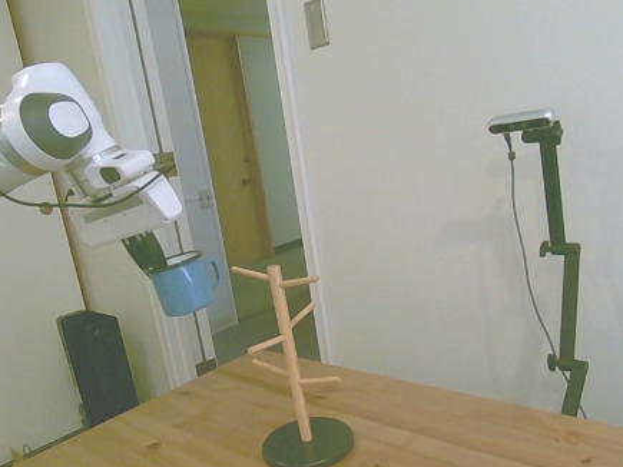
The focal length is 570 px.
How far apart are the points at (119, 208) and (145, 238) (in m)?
0.057
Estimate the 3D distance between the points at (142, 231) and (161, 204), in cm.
7.9
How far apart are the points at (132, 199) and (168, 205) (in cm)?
5.4
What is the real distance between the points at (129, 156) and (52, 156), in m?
0.114
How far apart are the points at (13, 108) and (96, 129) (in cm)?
12.6
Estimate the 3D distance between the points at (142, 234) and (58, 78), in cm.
23.3
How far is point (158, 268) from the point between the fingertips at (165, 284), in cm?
3.5
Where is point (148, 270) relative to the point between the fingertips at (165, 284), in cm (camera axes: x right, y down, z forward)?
-2.1, -2.2, -1.9
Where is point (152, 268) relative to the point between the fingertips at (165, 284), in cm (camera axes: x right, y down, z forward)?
-1.2, -2.4, -2.5
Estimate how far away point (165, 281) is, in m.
0.891
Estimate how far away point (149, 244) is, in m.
0.861
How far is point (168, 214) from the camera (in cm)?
79.8
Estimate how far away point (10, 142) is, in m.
0.677
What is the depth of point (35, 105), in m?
0.679
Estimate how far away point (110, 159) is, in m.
0.791
